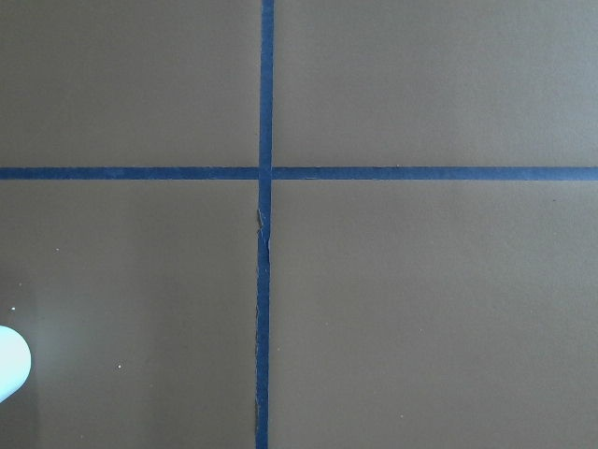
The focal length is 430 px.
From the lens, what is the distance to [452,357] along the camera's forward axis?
33.6cm

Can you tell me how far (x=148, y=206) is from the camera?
349mm

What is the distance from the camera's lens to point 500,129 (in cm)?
33.6

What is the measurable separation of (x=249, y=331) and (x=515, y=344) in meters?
0.208

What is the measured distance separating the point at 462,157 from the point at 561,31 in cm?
12.4

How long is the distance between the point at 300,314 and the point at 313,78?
0.188m

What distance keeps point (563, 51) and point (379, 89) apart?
0.475ft

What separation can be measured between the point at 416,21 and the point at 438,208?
0.485 feet

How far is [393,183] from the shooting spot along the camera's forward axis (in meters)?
0.339

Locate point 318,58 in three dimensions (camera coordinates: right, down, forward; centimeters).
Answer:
(1.4, -13.1, 34.3)

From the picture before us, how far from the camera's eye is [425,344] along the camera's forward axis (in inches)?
13.28

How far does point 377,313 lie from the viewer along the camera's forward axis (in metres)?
0.339

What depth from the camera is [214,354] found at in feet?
1.133

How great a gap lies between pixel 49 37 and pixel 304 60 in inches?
8.30

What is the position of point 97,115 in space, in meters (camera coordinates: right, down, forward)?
(-0.165, -0.087, 0.351)

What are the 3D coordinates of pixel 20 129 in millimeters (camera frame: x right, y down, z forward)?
(-230, -77, 354)

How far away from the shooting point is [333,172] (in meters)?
0.342

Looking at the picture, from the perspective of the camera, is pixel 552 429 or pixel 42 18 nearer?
pixel 552 429

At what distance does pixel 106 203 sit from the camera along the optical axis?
35.0cm
